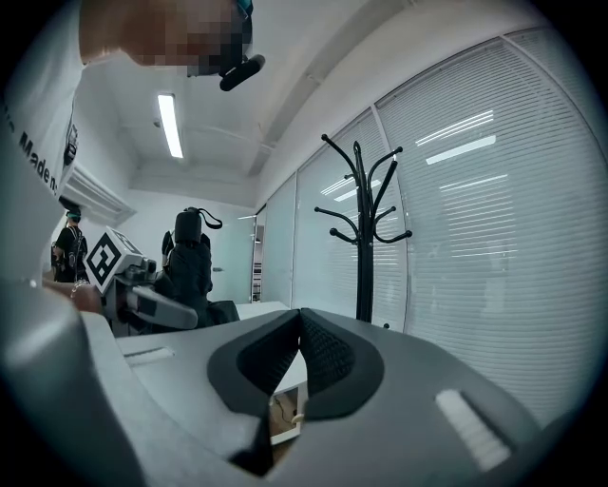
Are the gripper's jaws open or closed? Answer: The jaws are partly open, with a gap between them.
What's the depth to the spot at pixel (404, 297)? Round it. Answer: About 65 centimetres.
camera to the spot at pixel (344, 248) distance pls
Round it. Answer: I'd say 113 centimetres.
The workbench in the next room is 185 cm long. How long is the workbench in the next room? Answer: 185 cm
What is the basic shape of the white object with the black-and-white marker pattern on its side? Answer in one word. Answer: Cube
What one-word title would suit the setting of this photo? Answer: Office
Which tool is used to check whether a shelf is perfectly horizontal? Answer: A spirit level
